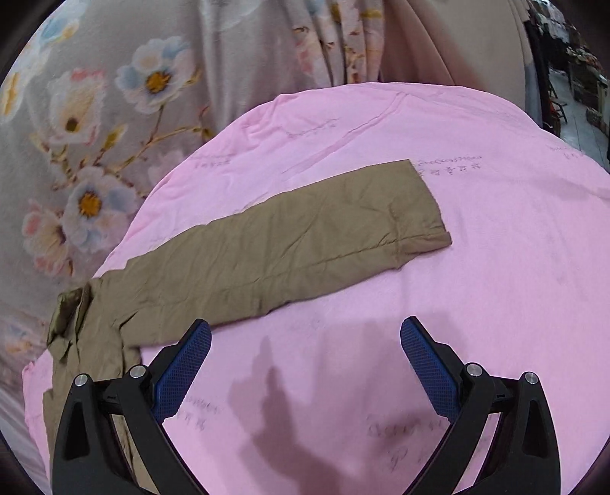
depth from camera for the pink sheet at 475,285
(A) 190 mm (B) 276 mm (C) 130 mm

C

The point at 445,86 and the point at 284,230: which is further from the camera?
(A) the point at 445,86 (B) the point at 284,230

A

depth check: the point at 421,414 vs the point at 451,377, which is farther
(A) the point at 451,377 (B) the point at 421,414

B

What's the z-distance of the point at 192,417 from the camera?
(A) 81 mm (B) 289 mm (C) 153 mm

C

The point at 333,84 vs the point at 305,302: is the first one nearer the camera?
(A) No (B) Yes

A

